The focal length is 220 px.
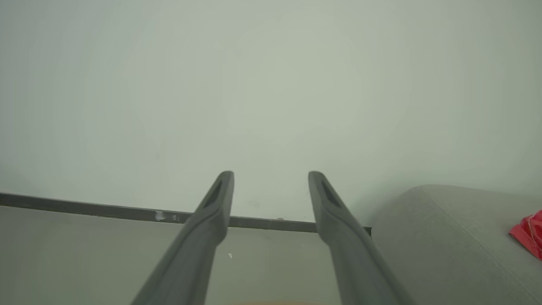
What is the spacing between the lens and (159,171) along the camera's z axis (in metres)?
0.61

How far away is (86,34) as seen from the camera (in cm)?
43.4

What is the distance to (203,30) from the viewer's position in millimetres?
450

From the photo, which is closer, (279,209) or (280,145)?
(280,145)

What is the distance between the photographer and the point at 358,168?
2.187 feet

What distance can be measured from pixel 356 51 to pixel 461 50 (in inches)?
10.77

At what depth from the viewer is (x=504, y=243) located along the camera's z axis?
1.325 feet

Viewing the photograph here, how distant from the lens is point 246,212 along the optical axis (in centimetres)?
72.3

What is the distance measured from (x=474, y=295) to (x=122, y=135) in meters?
0.84

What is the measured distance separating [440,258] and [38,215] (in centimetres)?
105.7

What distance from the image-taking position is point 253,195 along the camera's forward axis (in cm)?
68.7

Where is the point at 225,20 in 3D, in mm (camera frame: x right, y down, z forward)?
(-92, -270, 444)

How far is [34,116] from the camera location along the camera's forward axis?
0.51 metres

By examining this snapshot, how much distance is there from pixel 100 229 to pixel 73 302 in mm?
204

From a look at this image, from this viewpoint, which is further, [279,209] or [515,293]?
[279,209]

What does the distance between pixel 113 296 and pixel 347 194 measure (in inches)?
26.60

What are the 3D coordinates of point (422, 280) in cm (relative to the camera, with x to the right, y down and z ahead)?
(35.0, 29.8, 49.5)

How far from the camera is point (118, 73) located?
18.88 inches

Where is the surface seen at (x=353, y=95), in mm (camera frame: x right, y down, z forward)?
(209, -143, 547)

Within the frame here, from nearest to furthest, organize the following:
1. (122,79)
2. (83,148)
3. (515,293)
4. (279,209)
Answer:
(515,293) → (122,79) → (83,148) → (279,209)

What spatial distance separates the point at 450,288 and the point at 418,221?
154mm

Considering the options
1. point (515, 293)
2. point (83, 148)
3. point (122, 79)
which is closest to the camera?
point (515, 293)

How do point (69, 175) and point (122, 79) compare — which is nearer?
point (122, 79)
